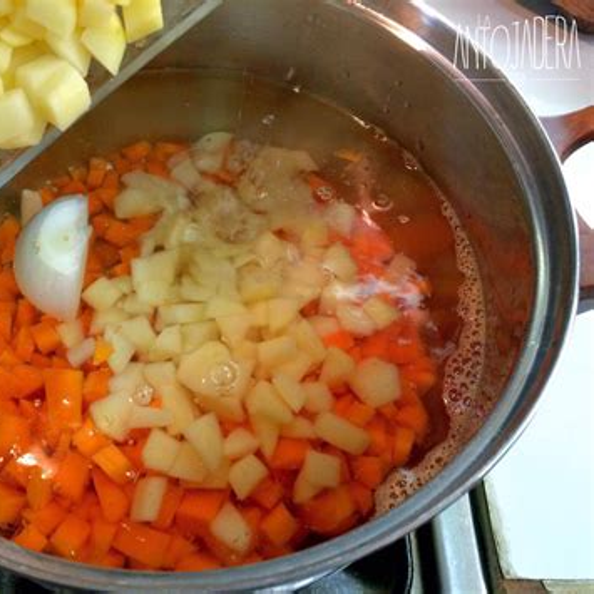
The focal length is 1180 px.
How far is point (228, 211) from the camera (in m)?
0.550
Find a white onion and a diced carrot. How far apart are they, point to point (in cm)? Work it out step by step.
White onion: at (54, 256), depth ≈ 50.2 cm
Diced carrot: at (64, 397), depth ≈ 48.7 cm
Difference across the image ≈ 5.9 cm
Depth difference = 50.2 − 48.7 = 1.5 cm
Distance = √(difference across the image² + depth difference²) = √(5.9² + 1.5²) = 6.1 cm
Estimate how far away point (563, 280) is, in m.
0.444
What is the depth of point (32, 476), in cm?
47.2
